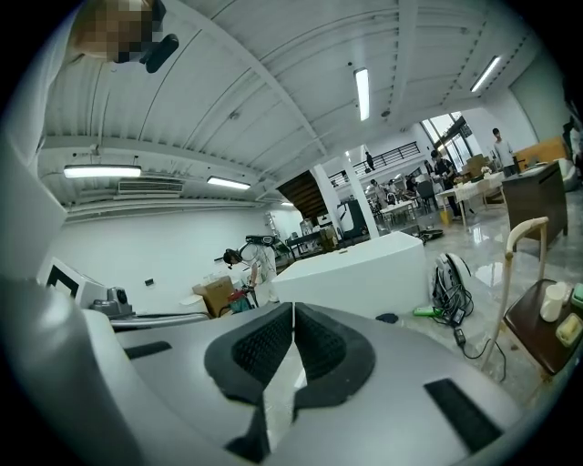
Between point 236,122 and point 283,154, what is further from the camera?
point 283,154

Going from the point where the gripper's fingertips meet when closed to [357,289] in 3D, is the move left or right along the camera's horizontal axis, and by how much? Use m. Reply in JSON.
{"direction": "right", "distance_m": 0.550}

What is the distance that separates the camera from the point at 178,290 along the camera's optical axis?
7.729 feet

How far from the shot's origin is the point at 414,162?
5.944m

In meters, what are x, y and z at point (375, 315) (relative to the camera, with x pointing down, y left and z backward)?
(0.712, -0.729, -1.006)

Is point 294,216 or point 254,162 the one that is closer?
point 254,162

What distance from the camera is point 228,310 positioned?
222.3 cm

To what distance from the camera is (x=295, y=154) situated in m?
3.221

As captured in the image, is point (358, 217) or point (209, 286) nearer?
point (209, 286)

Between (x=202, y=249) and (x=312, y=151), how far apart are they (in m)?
3.851

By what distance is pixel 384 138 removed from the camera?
6393 millimetres

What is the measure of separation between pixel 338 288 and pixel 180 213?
375.3 centimetres

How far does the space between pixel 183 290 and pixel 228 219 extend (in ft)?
7.893

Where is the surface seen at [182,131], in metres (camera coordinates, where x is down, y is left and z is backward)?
(-1.476, 1.575, -1.375)

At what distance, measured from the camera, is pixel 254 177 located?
323.6 centimetres

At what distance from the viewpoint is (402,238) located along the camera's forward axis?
1.118 metres

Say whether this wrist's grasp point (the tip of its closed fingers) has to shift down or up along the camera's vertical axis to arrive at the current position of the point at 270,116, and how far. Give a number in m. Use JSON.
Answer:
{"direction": "up", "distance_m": 1.965}

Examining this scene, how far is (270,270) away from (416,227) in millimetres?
3204

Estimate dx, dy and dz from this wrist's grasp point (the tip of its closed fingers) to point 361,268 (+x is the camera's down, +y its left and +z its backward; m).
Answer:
(0.215, -0.551, -0.914)

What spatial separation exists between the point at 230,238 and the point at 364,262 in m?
3.867

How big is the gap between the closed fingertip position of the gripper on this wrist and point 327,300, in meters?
1.251

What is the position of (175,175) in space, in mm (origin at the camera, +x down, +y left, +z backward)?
(-1158, 2287, -2081)

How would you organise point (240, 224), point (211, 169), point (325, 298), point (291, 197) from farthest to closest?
point (291, 197) → point (240, 224) → point (211, 169) → point (325, 298)

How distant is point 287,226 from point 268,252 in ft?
13.210

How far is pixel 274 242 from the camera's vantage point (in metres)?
2.184

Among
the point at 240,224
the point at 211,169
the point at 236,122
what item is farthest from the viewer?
the point at 240,224

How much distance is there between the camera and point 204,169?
2.442 metres
